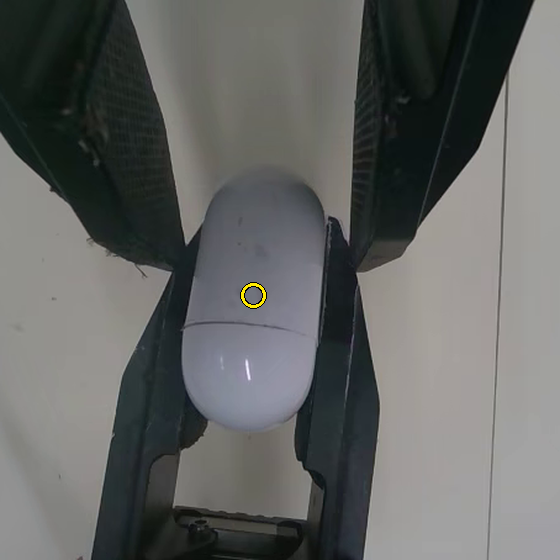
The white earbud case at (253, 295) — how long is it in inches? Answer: 1.7 in
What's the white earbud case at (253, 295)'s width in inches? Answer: 0.9 in
